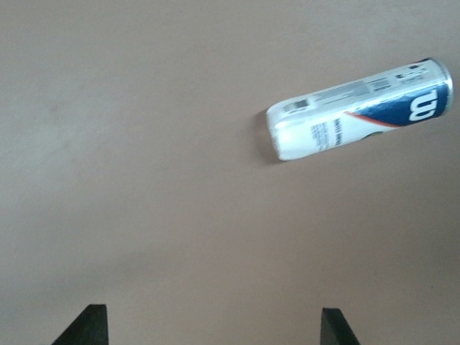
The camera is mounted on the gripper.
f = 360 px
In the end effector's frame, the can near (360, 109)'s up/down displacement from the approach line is 5.3 inches up.
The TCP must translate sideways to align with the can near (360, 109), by 6.0 inches to the right.
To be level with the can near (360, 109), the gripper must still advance 10.6 inches.
